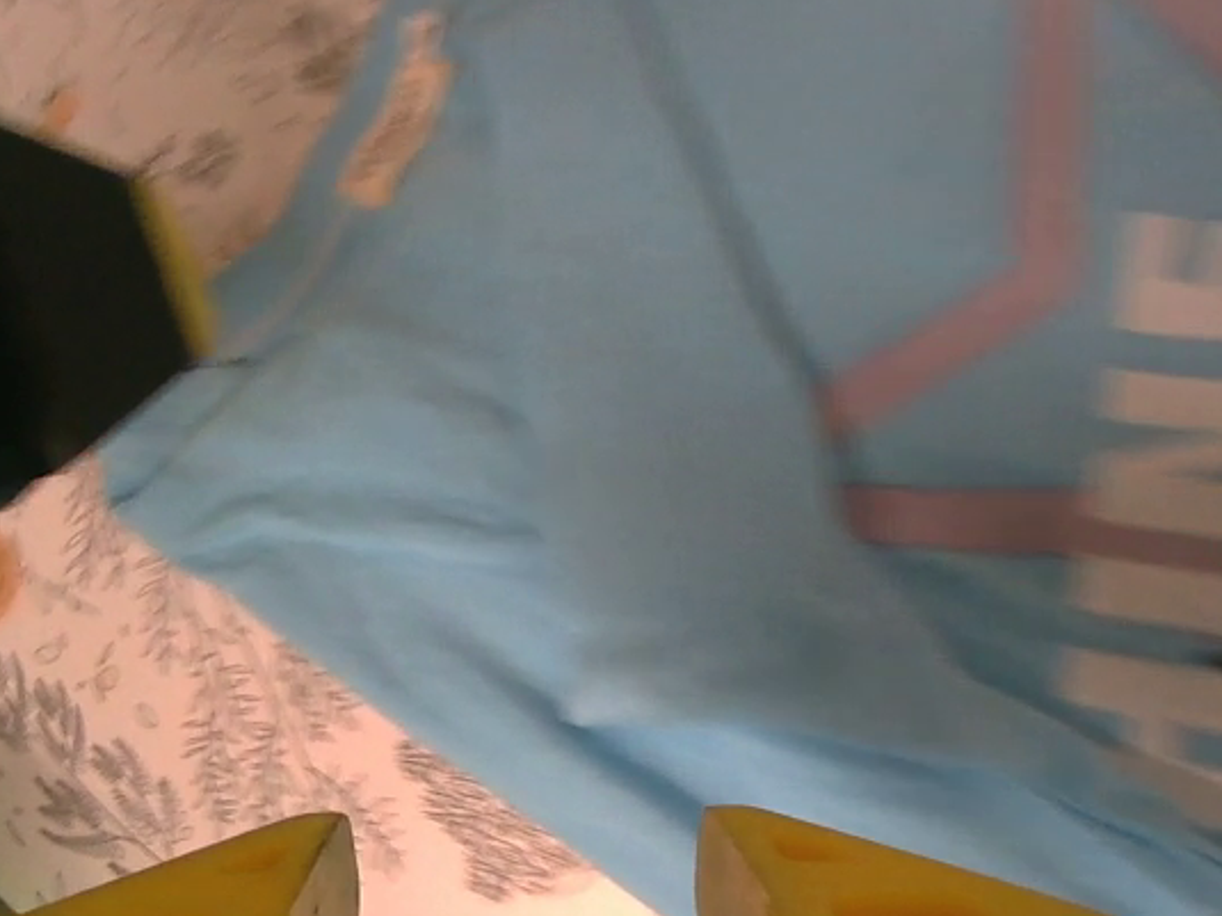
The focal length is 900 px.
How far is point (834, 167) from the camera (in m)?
0.189
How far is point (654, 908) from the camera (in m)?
0.186
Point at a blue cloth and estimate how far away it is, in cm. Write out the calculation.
Pixel: (517, 464)
Opposite edges: (110, 476), (1083, 476)
Size in pixels = 1083 - 110 = 973 px
Physical size ~ 23.4 cm
Depth = focal length * physical size / size in pixels = 900 * 23.4 / 973 = 21.6 cm
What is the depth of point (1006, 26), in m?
0.179
